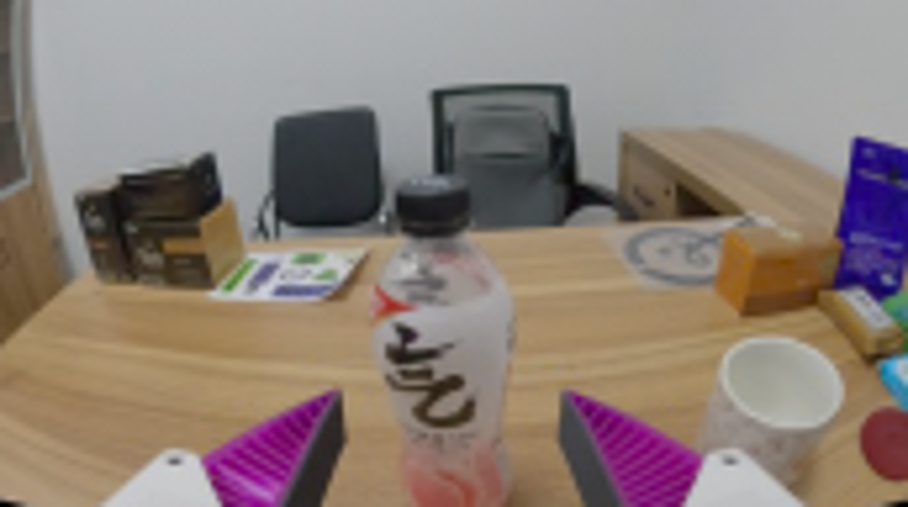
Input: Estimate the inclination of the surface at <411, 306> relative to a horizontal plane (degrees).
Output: 58°
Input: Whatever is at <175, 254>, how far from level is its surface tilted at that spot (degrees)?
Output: 89°
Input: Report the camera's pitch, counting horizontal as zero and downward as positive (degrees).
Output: 25°
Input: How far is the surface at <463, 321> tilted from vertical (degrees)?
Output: 22°
